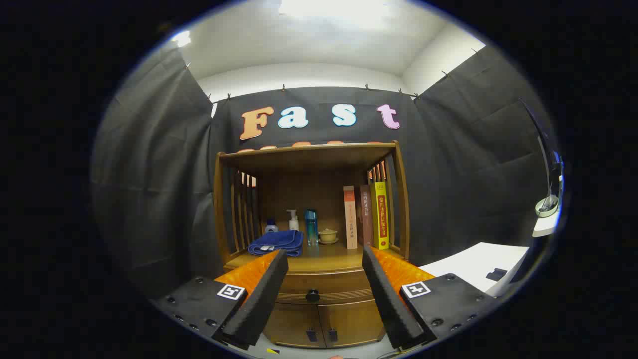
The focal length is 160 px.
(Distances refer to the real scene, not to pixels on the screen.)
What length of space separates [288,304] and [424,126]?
187.3cm

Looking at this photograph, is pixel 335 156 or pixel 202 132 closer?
pixel 335 156

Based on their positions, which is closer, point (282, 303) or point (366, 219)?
point (282, 303)

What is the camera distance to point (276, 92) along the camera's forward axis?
1.41 metres

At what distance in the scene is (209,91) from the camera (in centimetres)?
140.6

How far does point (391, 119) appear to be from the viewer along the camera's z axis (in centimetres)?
133.5

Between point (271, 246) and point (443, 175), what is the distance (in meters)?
1.48

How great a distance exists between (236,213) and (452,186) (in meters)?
1.57

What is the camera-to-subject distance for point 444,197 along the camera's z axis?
1150mm

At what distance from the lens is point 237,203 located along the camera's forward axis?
575mm

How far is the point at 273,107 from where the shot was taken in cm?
132.8

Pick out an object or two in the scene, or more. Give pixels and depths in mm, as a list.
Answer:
- small dark round knob (312, 295): 354 mm
- small lidded cup (327, 235): 699 mm
- folded blue towel (277, 243): 561 mm

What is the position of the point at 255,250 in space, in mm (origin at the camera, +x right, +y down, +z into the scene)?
(-251, 274, 529)

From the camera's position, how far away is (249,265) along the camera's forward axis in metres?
0.10

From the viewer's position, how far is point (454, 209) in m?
1.05

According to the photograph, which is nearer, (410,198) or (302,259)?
(302,259)

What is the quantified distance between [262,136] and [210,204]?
74.8 cm

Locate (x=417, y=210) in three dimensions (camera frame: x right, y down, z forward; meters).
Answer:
(0.751, 0.224, 1.129)
